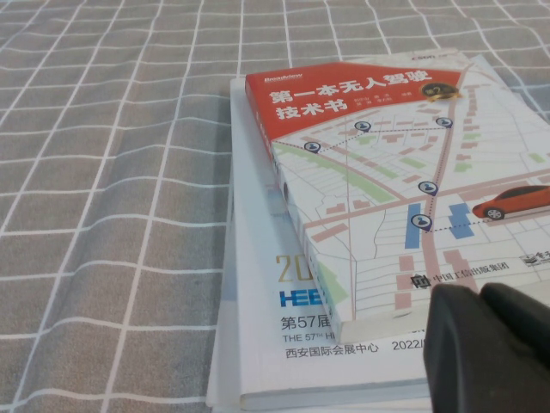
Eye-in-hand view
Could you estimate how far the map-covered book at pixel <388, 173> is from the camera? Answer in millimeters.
301 millimeters
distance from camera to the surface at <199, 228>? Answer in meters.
0.322 meters
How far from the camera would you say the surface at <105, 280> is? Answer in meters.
0.284 meters
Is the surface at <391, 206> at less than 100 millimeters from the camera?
no
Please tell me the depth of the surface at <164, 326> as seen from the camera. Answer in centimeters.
26.6 centimeters
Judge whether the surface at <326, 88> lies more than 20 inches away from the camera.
no
